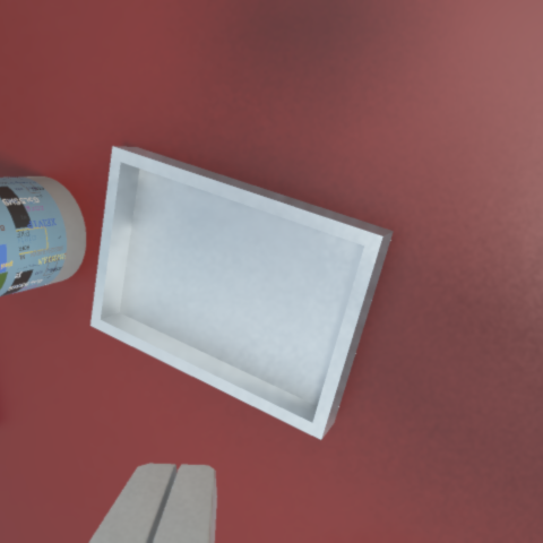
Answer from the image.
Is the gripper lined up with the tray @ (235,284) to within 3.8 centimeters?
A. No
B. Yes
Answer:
A. No
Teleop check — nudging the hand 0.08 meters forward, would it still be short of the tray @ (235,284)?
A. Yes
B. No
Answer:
A. Yes
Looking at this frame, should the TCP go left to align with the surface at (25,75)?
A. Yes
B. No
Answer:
A. Yes
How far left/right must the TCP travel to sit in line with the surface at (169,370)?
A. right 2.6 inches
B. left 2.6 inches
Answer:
B. left 2.6 inches
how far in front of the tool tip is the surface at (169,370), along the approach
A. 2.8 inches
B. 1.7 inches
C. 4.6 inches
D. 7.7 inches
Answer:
D. 7.7 inches
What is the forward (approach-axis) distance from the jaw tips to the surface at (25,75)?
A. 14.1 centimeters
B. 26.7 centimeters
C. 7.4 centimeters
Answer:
B. 26.7 centimeters
